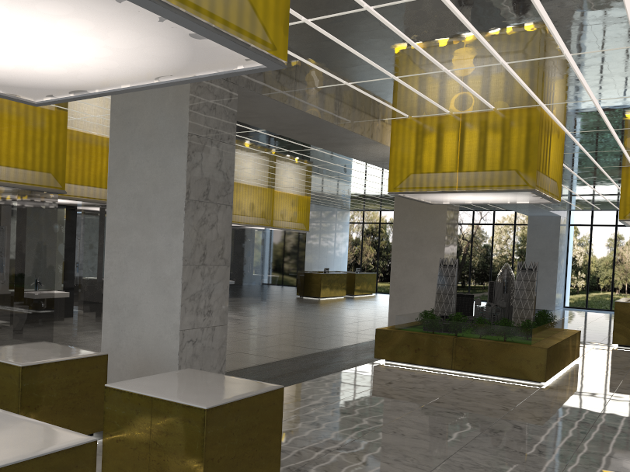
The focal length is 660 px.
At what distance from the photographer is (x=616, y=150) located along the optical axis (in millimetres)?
21763

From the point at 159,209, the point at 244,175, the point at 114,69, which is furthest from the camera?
the point at 244,175

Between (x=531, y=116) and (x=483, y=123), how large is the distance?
916 millimetres

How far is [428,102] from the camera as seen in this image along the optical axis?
15201 mm

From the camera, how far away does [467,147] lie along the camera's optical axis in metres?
16.3

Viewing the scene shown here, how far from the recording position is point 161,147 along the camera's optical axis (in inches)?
400

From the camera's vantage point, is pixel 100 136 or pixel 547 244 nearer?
pixel 100 136

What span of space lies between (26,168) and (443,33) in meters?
9.29

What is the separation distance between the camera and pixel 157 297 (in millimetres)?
10096

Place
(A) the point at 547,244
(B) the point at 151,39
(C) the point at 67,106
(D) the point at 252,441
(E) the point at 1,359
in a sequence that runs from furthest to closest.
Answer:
(A) the point at 547,244, (C) the point at 67,106, (E) the point at 1,359, (D) the point at 252,441, (B) the point at 151,39

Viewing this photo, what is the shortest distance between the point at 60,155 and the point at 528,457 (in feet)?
38.2

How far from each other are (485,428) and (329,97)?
7046 millimetres

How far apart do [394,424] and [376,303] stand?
28624 mm

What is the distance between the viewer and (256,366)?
15142 mm

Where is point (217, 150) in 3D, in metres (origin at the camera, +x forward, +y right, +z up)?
(10.70, -1.54, 1.38)

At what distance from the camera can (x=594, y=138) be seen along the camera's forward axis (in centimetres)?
1980

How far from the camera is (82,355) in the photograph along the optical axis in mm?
8112

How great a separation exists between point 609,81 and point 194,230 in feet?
26.6

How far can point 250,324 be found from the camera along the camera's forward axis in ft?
77.7

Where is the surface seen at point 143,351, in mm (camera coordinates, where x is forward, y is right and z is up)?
(10174, -2657, -1824)

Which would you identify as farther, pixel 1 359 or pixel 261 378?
pixel 261 378

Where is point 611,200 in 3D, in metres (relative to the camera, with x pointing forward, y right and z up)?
(38.26, 14.12, 1.65)

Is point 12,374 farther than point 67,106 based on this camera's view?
No
